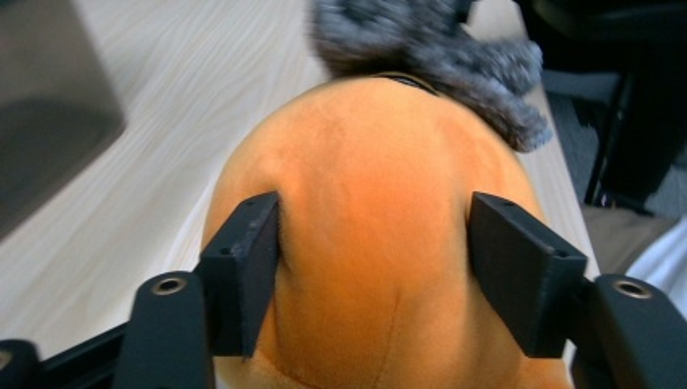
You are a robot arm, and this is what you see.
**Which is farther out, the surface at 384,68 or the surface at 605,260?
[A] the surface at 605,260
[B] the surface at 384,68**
A

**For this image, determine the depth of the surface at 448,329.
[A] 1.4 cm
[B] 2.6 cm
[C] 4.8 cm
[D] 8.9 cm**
D

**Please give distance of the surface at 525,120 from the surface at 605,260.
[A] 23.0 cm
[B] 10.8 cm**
A

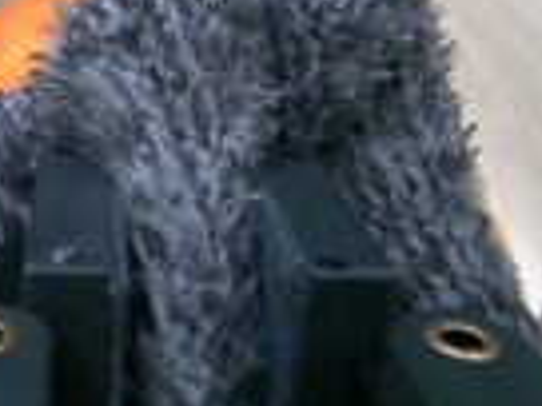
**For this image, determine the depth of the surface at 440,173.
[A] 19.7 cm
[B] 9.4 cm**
B

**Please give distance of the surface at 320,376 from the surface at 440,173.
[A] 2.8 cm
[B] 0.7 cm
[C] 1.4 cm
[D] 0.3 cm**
A

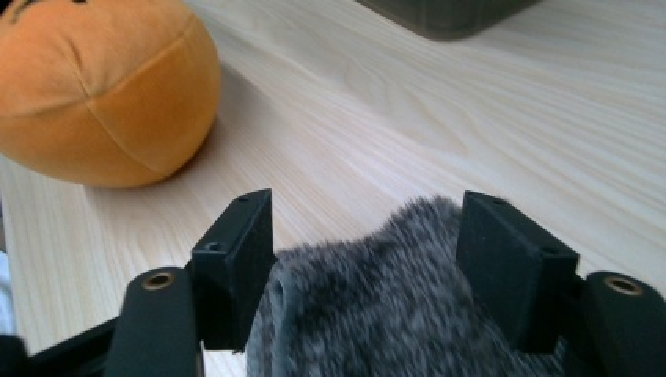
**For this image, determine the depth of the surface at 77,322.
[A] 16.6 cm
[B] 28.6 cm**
A

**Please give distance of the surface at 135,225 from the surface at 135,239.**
1.1 cm

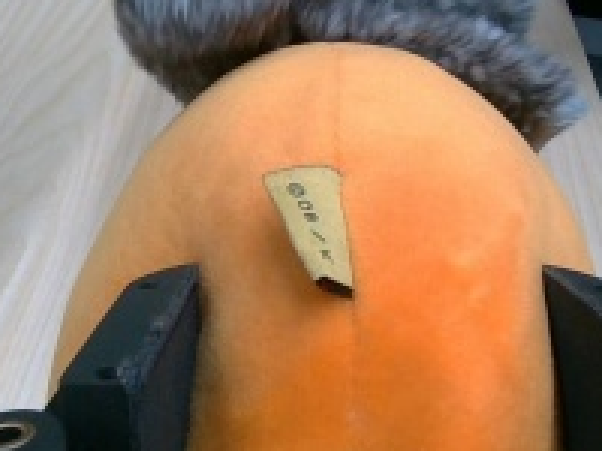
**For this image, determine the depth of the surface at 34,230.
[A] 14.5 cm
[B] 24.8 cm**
B

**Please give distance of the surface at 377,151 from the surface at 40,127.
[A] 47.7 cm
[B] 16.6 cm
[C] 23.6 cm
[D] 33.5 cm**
C

